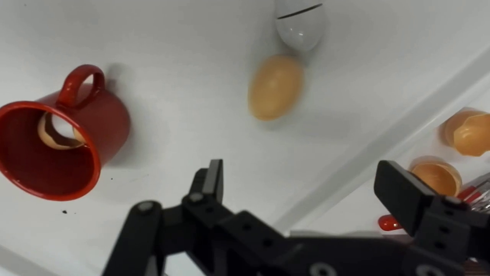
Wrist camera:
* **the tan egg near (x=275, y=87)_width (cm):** 4.6
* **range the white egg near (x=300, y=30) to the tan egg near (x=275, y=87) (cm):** 5.0
